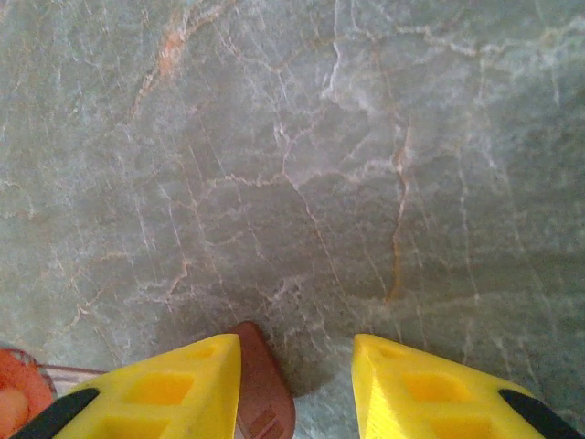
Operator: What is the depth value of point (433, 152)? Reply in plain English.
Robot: The camera sees point (433, 152) at a depth of 75 millimeters.
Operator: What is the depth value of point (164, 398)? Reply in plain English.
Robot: The camera sees point (164, 398) at a depth of 72 millimeters.
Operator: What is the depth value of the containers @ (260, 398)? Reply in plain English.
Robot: The camera sees the containers @ (260, 398) at a depth of 103 millimeters.
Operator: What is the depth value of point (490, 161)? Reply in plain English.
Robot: The camera sees point (490, 161) at a depth of 69 millimeters.
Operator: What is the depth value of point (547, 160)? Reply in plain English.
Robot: The camera sees point (547, 160) at a depth of 64 millimeters.
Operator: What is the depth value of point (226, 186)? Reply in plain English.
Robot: The camera sees point (226, 186) at a depth of 112 millimeters.
